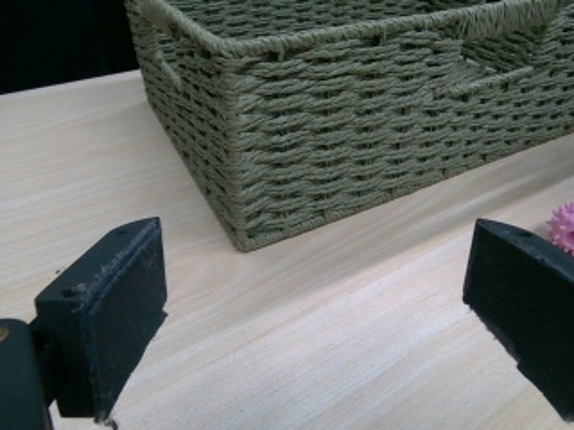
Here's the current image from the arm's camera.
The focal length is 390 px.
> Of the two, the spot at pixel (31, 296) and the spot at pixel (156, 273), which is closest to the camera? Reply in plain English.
The spot at pixel (156, 273) is the nearer one.
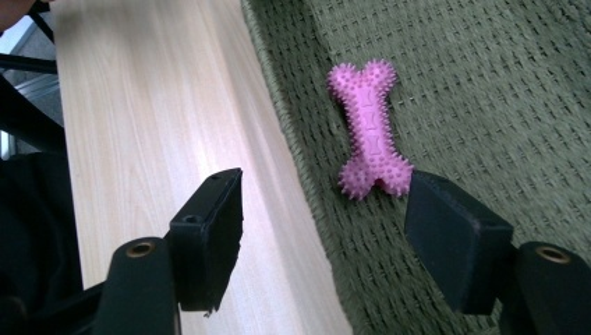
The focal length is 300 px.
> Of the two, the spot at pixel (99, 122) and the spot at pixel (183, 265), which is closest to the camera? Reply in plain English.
The spot at pixel (183, 265) is the nearer one.
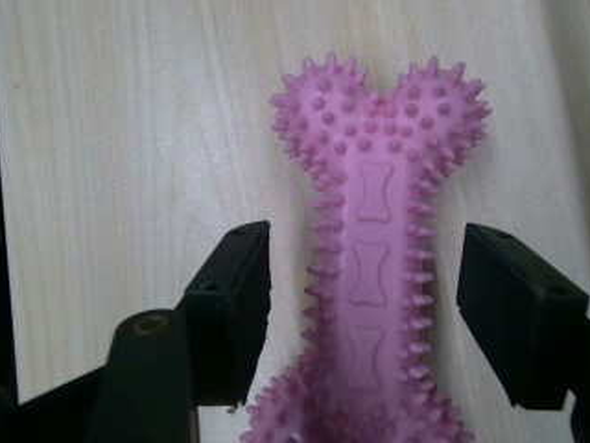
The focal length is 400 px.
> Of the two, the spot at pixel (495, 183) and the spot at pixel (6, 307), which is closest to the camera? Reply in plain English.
The spot at pixel (495, 183) is the nearer one.
